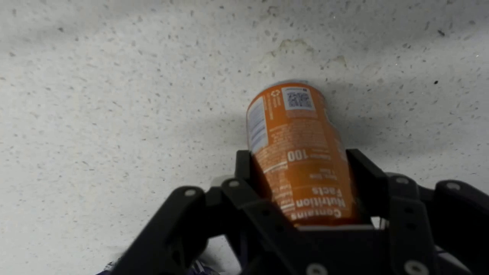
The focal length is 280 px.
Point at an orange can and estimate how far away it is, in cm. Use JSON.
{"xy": [300, 152], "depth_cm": 13.1}
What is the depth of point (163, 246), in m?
0.09
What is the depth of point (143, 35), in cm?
15.2
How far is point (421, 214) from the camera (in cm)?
9.3
